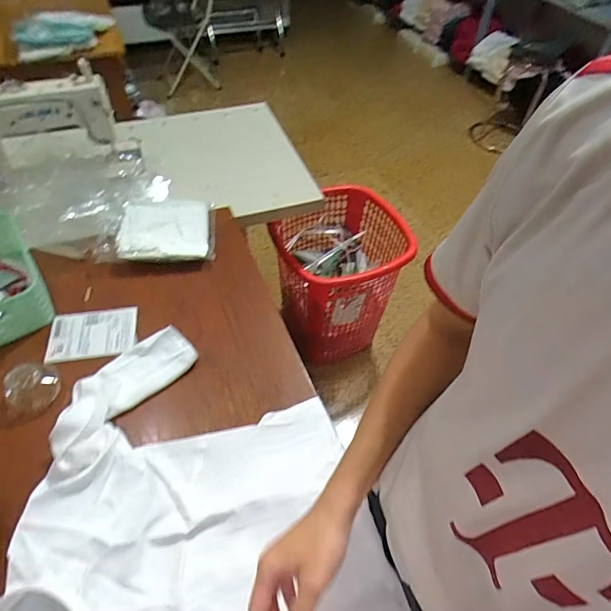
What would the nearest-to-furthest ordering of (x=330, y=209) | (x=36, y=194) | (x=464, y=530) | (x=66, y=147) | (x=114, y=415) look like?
(x=464, y=530) < (x=114, y=415) < (x=36, y=194) < (x=66, y=147) < (x=330, y=209)

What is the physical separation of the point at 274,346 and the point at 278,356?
0.086 feet

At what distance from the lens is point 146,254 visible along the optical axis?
0.867m

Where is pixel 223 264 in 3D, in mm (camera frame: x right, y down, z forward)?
(-174, -87, 901)

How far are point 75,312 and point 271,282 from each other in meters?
1.089

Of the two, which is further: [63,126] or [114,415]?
[63,126]

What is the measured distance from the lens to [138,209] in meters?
0.985

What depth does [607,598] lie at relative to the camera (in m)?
0.241

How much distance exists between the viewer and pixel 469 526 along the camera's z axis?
12.45 inches

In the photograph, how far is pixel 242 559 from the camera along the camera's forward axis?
0.573 meters

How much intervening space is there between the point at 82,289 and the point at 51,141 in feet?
1.709

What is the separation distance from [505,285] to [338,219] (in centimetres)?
133.4

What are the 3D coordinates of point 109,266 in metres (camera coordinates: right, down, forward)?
(-0.393, -0.077, 0.856)

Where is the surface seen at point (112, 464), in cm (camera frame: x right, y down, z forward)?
(-28.5, 23.5, 62.7)

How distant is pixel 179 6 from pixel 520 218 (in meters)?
2.401

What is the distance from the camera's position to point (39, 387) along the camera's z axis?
69.3cm

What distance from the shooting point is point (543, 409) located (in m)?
0.246

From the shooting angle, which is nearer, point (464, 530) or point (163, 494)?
point (464, 530)

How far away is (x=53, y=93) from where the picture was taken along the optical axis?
3.043 ft

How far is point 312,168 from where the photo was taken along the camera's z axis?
242.1 cm

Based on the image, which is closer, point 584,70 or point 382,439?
point 584,70

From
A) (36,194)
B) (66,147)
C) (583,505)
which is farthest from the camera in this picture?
(66,147)

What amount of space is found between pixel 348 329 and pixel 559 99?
4.108ft
